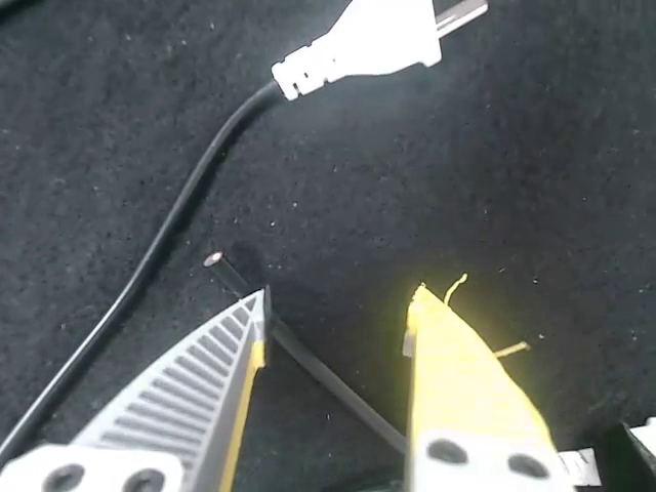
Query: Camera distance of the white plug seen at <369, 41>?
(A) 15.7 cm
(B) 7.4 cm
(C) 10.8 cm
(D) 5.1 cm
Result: C
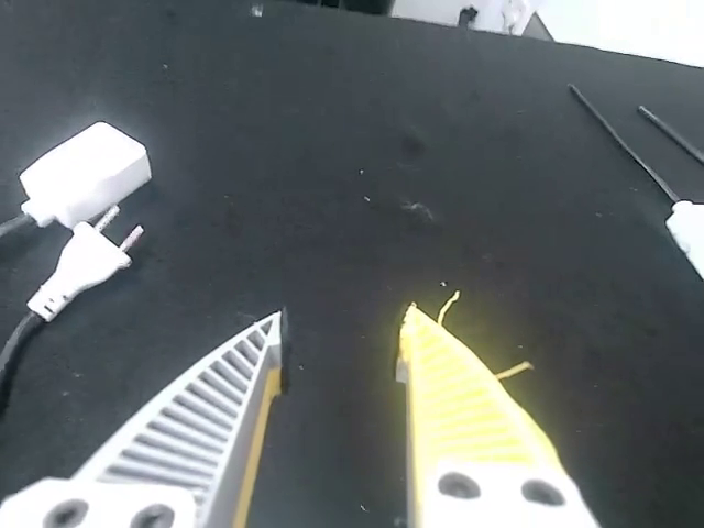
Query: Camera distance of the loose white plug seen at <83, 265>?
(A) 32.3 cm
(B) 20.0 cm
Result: B
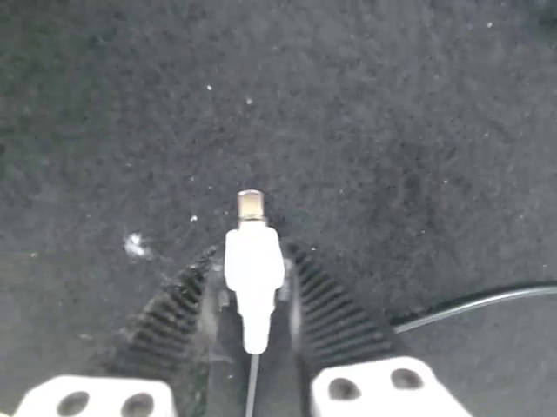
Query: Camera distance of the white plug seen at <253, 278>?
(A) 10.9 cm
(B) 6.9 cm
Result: A
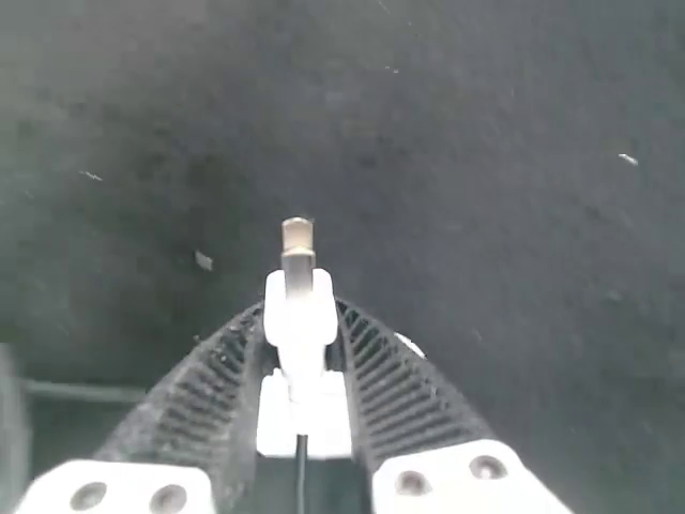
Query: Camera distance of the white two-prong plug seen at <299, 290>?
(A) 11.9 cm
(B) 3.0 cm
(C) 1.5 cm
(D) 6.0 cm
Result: A
